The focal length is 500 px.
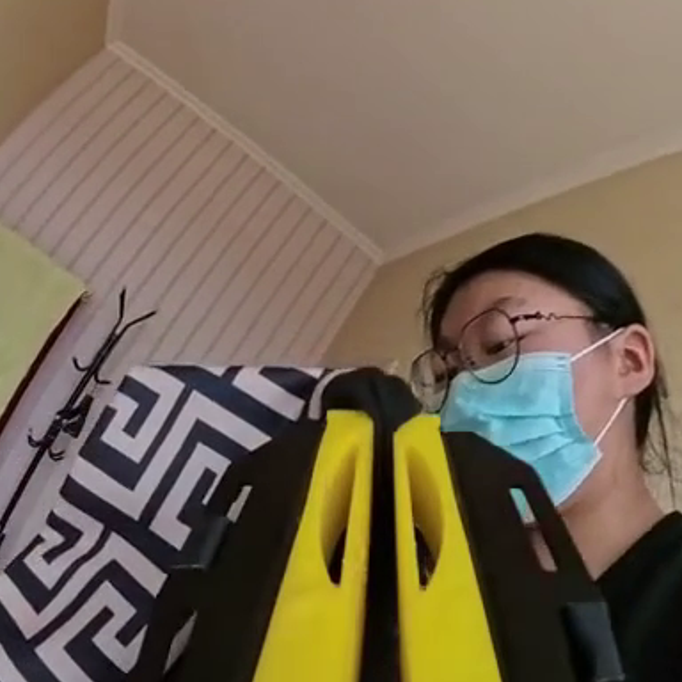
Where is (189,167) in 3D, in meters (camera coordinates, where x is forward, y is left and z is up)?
(3.083, 0.976, 1.119)

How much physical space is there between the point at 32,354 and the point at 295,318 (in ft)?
5.191

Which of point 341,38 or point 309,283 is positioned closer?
point 341,38

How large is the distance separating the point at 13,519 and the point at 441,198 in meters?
2.886

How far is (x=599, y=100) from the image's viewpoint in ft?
6.164

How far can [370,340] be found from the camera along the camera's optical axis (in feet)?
9.219

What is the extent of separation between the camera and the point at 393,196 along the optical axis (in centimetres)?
301.6

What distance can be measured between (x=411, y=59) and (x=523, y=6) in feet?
1.998

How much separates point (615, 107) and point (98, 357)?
274.7 centimetres

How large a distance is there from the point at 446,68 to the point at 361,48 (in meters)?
0.434

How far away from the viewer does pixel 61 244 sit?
262.4 cm

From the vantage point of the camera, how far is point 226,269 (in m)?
3.043

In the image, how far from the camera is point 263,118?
9.818 feet

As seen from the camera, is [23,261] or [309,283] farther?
[309,283]

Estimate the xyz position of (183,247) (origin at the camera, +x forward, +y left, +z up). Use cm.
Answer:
(294.9, 94.5, 57.3)

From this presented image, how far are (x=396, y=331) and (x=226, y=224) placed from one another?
1.318m

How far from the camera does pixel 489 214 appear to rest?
2737 millimetres

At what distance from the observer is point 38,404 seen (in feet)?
7.625

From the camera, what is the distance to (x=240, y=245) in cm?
312.1

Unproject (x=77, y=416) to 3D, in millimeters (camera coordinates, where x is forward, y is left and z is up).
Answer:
(2356, 1354, -341)
